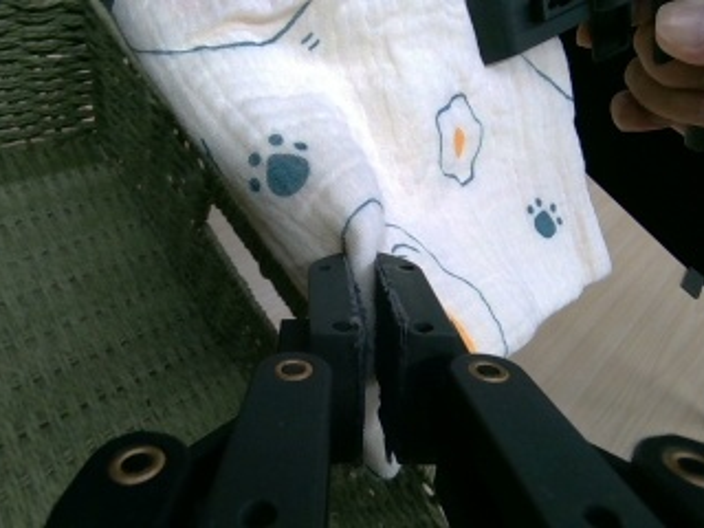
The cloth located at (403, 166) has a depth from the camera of 16 cm.
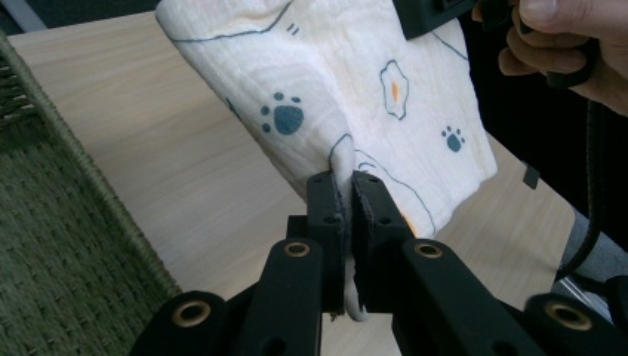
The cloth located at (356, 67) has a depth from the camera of 14 cm.
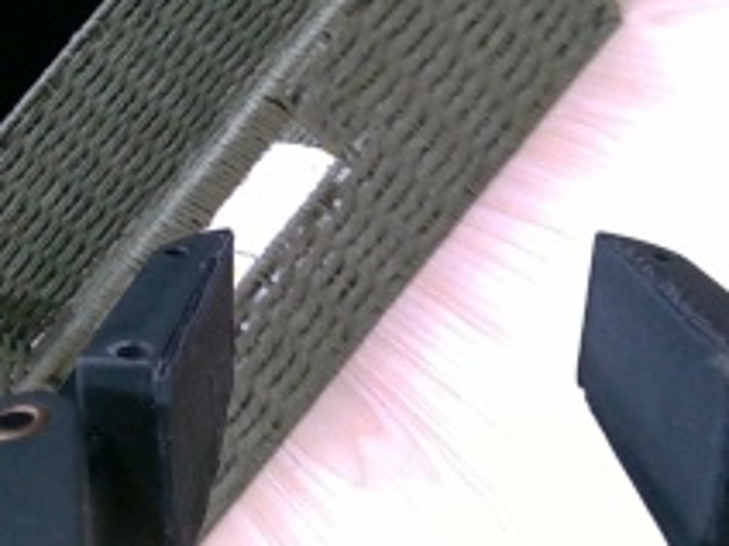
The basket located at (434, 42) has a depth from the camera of 31 cm.
